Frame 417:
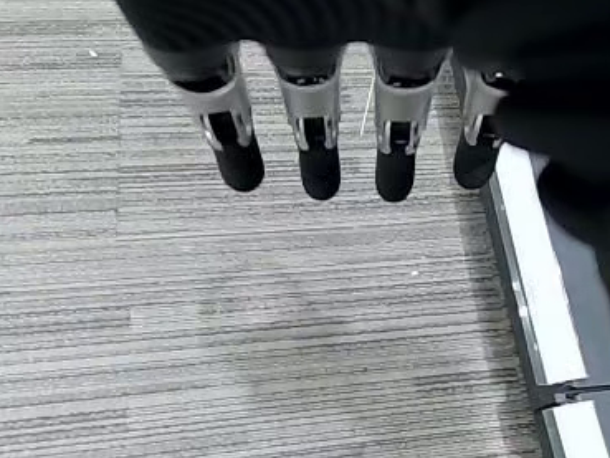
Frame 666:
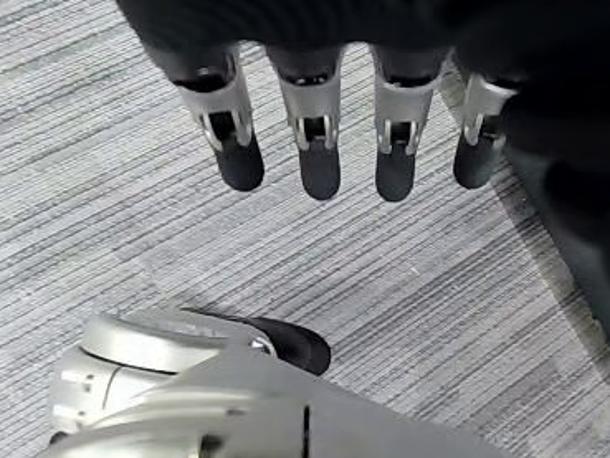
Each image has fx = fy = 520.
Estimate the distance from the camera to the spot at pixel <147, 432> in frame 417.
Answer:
568 mm from the camera.
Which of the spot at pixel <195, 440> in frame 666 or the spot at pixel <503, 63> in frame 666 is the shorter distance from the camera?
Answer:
The nearer one is the spot at pixel <503, 63> in frame 666.
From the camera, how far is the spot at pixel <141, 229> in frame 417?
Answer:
About 693 mm from the camera.
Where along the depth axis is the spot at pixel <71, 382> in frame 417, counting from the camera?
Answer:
I'd say 600 mm.
